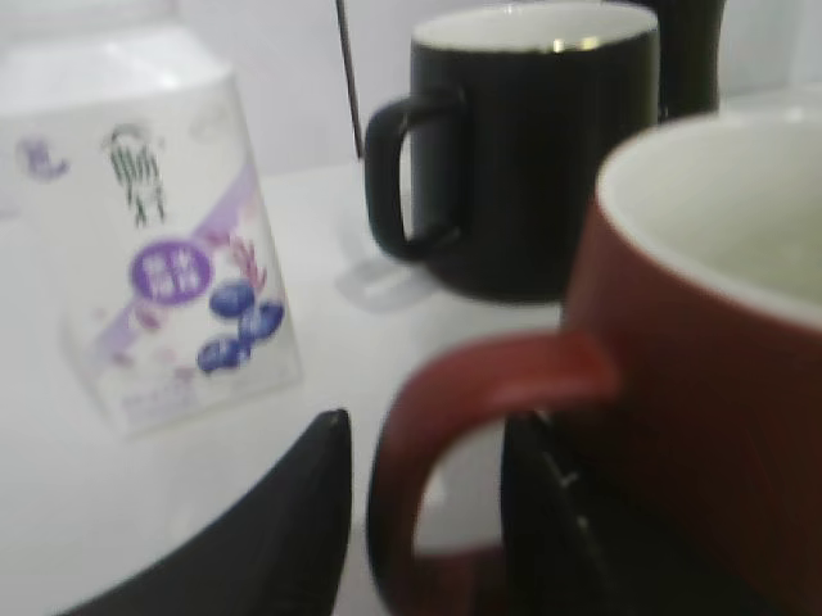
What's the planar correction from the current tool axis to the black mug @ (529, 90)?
That's 32 millimeters to the right and 60 millimeters up.

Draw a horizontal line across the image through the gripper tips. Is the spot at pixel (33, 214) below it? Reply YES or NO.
NO.

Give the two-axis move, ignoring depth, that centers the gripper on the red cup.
Jog 31 millimeters to the right and 34 millimeters up.

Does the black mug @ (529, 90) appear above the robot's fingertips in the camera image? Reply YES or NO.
YES.

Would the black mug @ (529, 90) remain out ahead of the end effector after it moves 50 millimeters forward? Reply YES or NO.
YES

